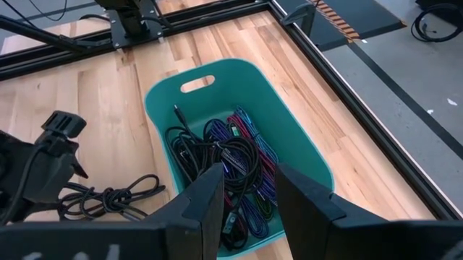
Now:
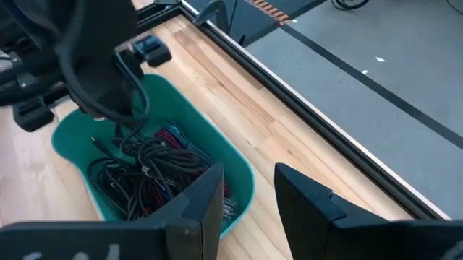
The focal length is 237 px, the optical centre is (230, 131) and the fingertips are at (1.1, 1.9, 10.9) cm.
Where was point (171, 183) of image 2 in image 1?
[236, 166]
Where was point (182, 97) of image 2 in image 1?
[270, 90]
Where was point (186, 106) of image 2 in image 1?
[270, 99]
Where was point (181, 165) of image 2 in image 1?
[248, 154]
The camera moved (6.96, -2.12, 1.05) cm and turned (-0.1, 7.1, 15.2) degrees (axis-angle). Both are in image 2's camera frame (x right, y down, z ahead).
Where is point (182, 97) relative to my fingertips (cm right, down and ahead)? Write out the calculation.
In image 1: (270, 90)
Lens distortion: small
With the camera's turn undone = (270, 90) rotated by (0.1, -7.1, -15.2) degrees = (229, 85)
Shift in x = 229 - 182 = 47 px
Pixels from centre = 229 - 230 = -1 px
Depth = (focal length * move right - pixels from centre * move ahead) / shift = (237 * 6.96 - (-1) * 1.05) / 47 = (1649.52 - (-1.05)) / 47 = 1650.57 / 47 = 35.1 cm
Right of the camera = (x - centre x) * depth / focal length = (182 - 230) * 35.1 / 237 = -7.1 cm
Down from the camera = (y - centre y) * depth / focal length = (97 - 131) * 35.1 / 237 = -5.0 cm
From the fingertips = (right, down, depth) - fingertips = (-7.1, -5.0, 35.1) - (1.1, 1.9, 10.9) = (-8.2, -6.9, 24.2) cm
Between the fingers? no
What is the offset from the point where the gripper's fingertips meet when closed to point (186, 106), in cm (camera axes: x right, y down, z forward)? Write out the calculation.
In image 1: (270, 99)
Lens distortion: small
With the camera's turn undone = (270, 99) rotated by (0.1, -7.1, -15.2) degrees = (231, 94)
Shift in x = 231 - 186 = 45 px
Pixels from centre = 231 - 230 = 1 px
Depth = (focal length * move right - pixels from centre * move ahead) / shift = (237 * 6.96 - 1 * 1.05) / 45 = (1649.52 - 1.05) / 45 = 1648.47 / 45 = 36.6 cm
Right of the camera = (x - centre x) * depth / focal length = (186 - 230) * 36.6 / 237 = -6.8 cm
Down from the camera = (y - centre y) * depth / focal length = (106 - 131) * 36.6 / 237 = -3.9 cm
From the fingertips = (right, down, depth) - fingertips = (-6.8, -3.9, 36.6) - (1.1, 1.9, 10.9) = (-7.9, -5.8, 25.7) cm
Between the fingers? no
